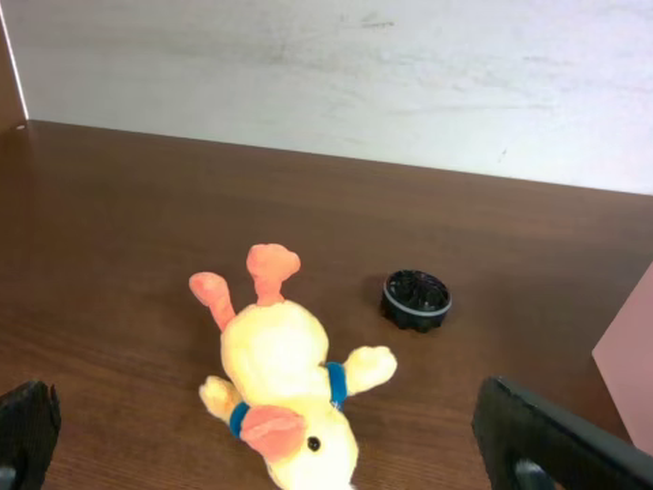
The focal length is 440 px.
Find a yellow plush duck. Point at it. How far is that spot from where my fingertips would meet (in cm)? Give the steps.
Where the fingertips would meet: at (266, 402), depth ≈ 9.5 cm
Yellow plush duck: at (278, 406), depth ≈ 22.7 cm
Ahead = object depth - fingertip depth = 22.7 - 9.5 = 13.2 cm
Right of the fingertips ≈ 0.5 cm
Down from the fingertips ≈ 4.9 cm
Distance = sqrt(ahead^2 + right^2 + down^2) = sqrt(13.2^2 + 0.5^2 + 4.9^2) = 14.1 cm
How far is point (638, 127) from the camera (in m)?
0.516
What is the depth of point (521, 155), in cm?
56.5
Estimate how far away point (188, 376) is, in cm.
30.4
